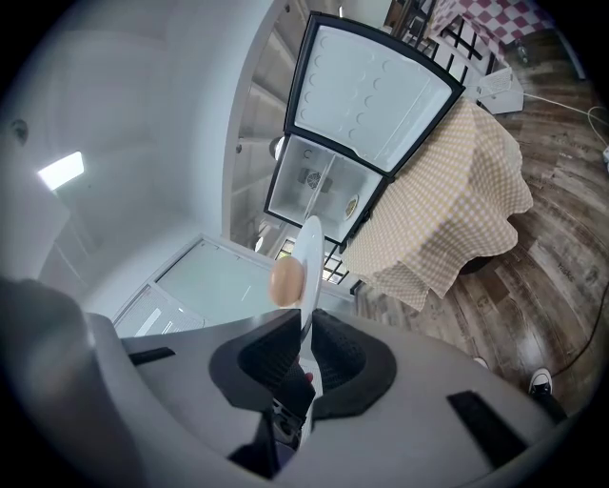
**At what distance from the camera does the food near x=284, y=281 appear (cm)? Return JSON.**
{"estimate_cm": 14.1}

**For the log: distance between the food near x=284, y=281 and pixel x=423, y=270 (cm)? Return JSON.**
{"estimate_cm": 37.7}

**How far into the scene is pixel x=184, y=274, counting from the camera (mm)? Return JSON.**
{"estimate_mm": 1365}

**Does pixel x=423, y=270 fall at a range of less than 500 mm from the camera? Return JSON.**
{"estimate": true}

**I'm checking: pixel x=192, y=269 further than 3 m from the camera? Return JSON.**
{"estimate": false}

